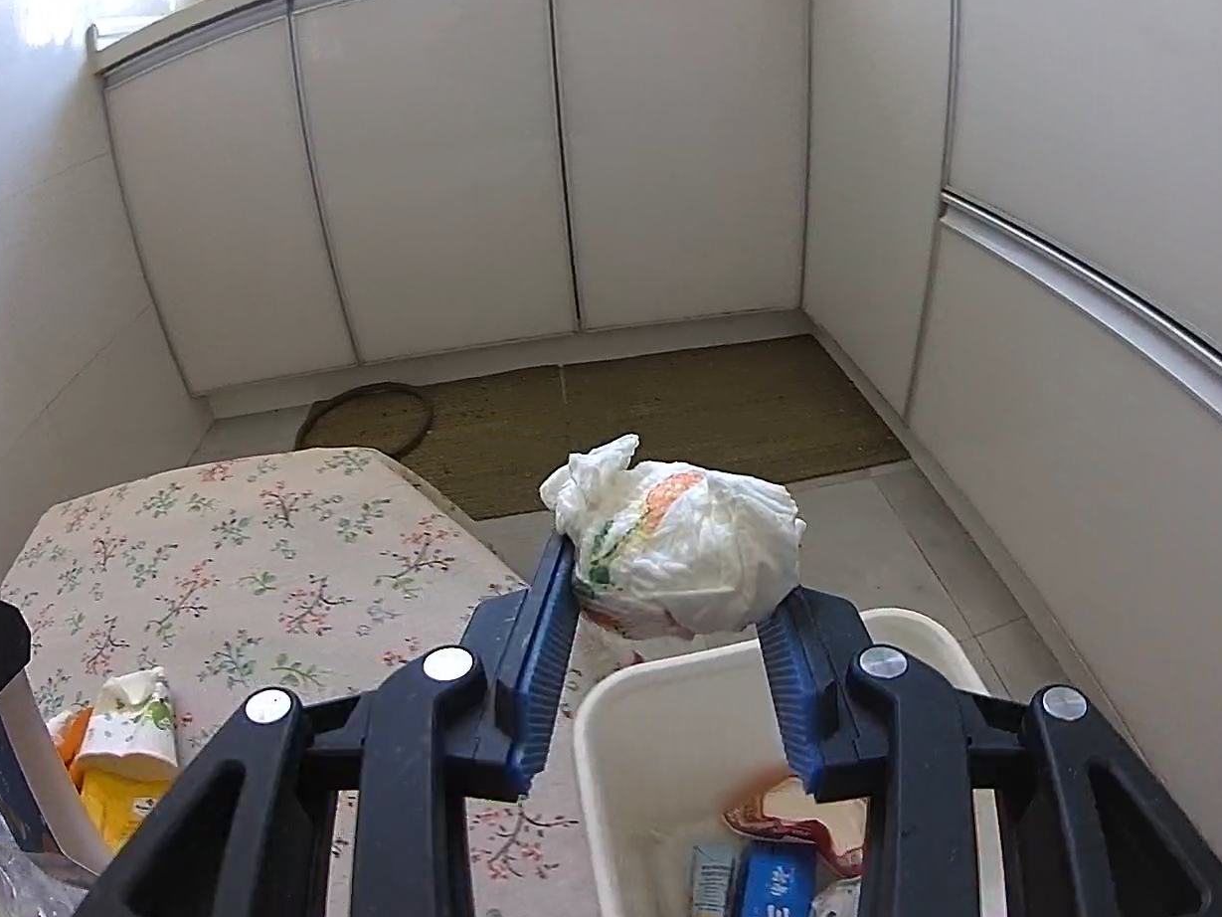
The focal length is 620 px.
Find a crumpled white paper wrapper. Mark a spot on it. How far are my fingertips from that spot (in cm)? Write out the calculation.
Where the fingertips would meet: at (669, 568), depth ~ 12.9 cm
Crumpled white paper wrapper: at (683, 537), depth ~ 9.8 cm
Forward = object depth - fingertip depth = 9.8 - 12.9 = -3.1 cm
Right of the fingertips ~ 0.2 cm
Down from the fingertips ~ -1.4 cm
Straight-line distance = sqrt(forward**2 + right**2 + down**2) = sqrt((-3.1)**2 + 0.2**2 + (-1.4)**2) = 3.4 cm
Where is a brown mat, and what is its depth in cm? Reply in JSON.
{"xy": [658, 416], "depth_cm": 97.8}
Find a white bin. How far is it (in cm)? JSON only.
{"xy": [618, 746], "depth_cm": 31.1}
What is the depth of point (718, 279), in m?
1.045
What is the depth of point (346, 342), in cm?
96.8
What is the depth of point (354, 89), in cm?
74.7
